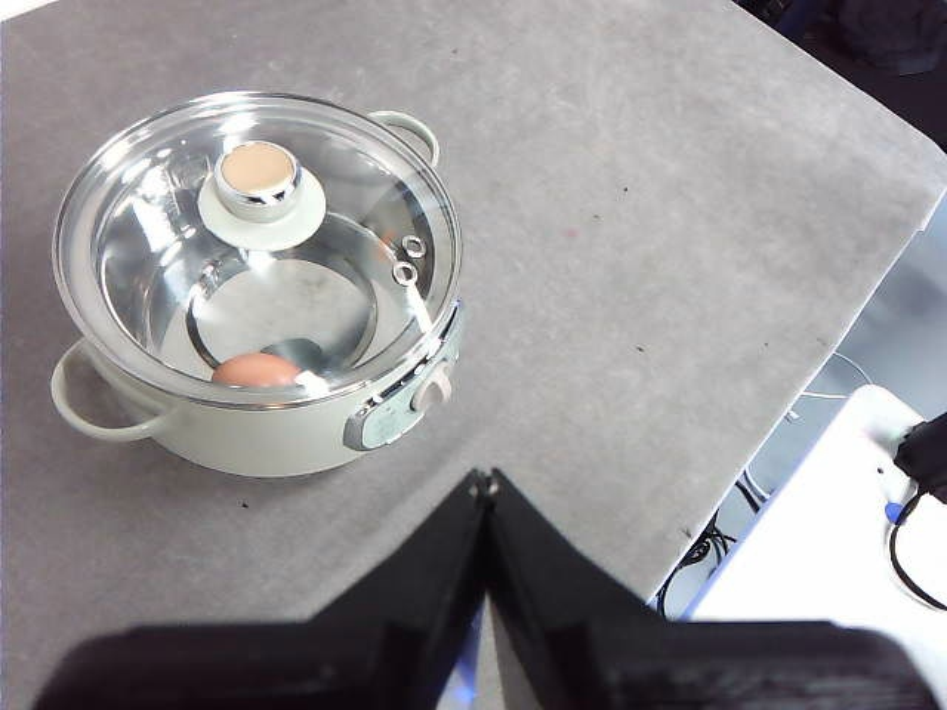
How distant is the brown egg near (255, 369) from the lid near (258, 244)? No need to be exact.
Answer:
8 centimetres
Measure the width of the lid from the image. No need to be exact.
Answer:
24 centimetres
